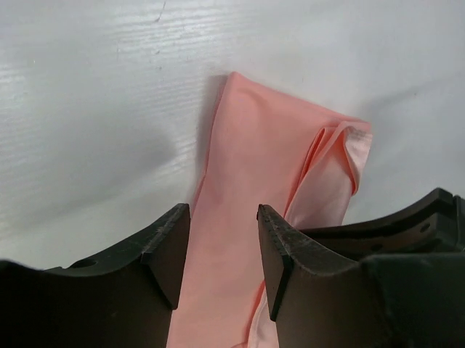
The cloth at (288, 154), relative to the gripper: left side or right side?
Right.
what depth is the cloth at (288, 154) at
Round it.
24 cm.
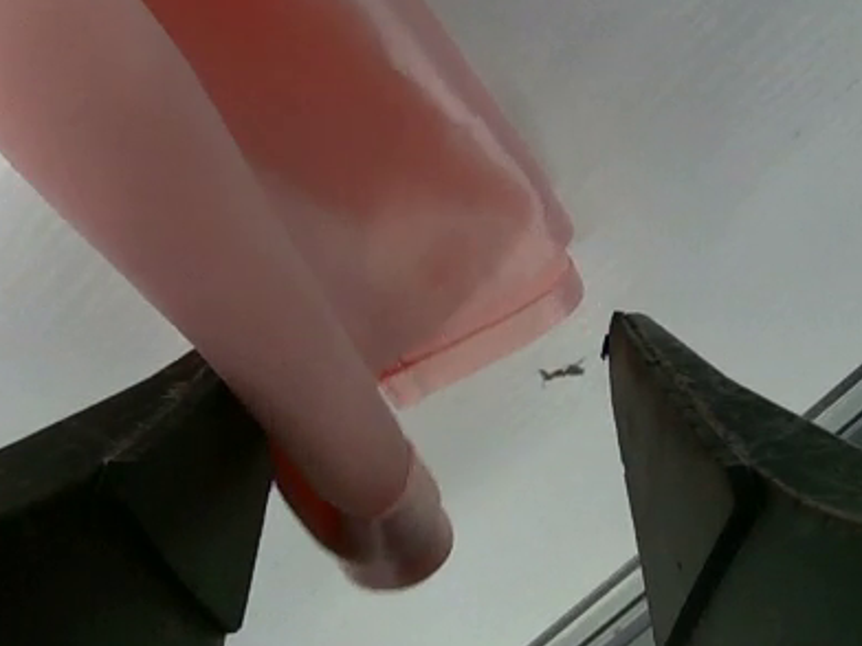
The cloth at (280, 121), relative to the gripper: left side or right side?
Left.
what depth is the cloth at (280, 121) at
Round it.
18 cm.
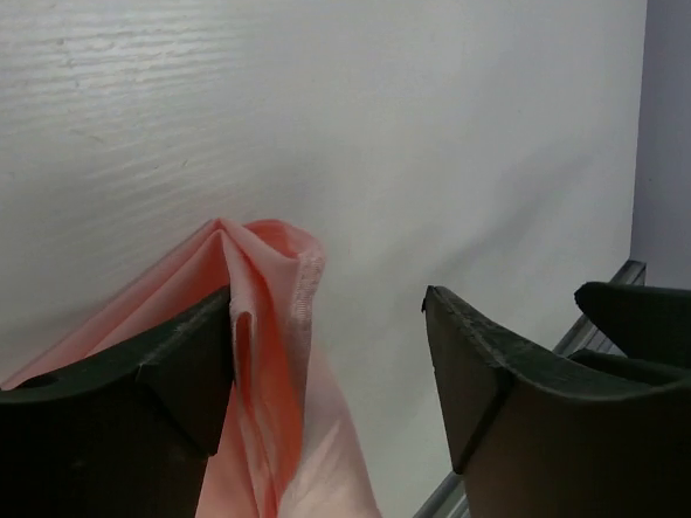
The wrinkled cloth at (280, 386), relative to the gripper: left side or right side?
Left.
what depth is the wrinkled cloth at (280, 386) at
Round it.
15 cm.
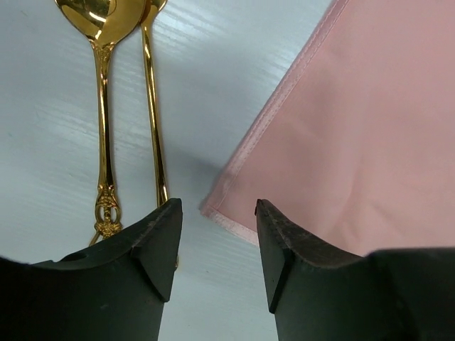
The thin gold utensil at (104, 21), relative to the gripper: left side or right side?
Left.
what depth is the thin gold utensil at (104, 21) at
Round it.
13 cm.
